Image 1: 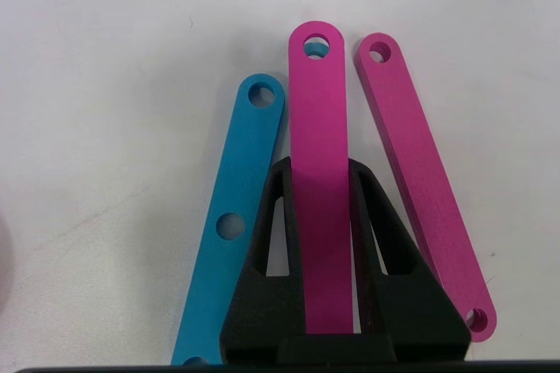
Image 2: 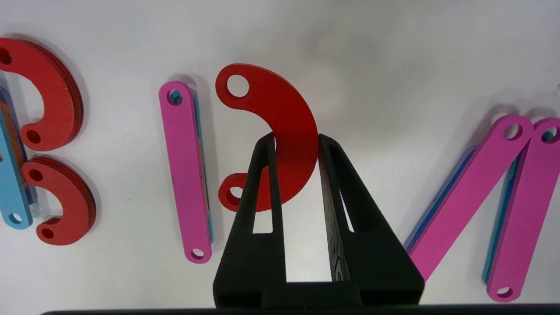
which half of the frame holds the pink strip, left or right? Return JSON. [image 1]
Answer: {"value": "right"}
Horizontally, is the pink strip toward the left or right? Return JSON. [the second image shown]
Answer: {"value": "left"}
